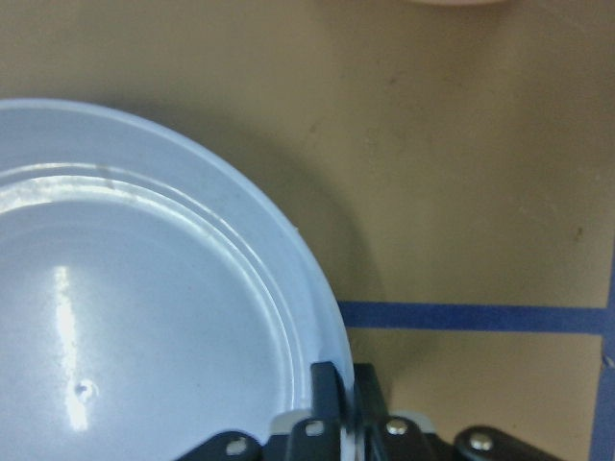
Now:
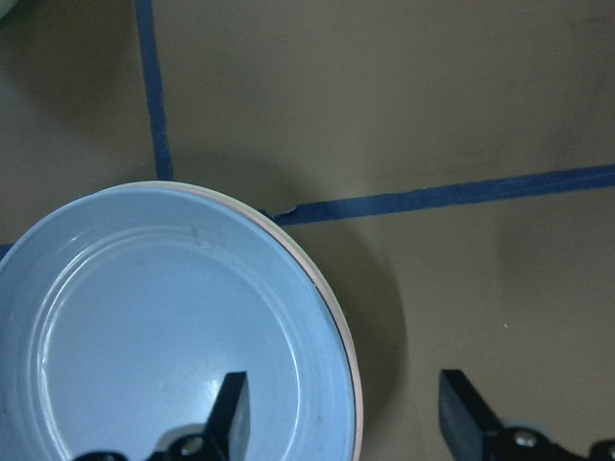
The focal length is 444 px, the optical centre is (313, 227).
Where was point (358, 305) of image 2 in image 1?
out of view
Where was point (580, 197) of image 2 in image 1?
out of view
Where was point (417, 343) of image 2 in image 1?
out of view
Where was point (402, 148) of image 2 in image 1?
out of view
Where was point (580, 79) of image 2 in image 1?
out of view
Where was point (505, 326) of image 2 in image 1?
out of view
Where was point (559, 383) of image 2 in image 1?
out of view
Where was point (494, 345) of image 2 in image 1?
out of view
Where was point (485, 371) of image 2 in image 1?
out of view
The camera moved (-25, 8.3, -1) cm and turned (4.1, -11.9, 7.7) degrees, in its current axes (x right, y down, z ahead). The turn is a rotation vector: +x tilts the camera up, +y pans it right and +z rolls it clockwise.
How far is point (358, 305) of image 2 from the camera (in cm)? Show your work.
Same point in image 1: out of view, so can't triangulate
Estimated depth: about 22.7 cm
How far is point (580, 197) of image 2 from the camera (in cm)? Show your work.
Same point in image 1: out of view, so can't triangulate
Estimated depth: about 20.2 cm
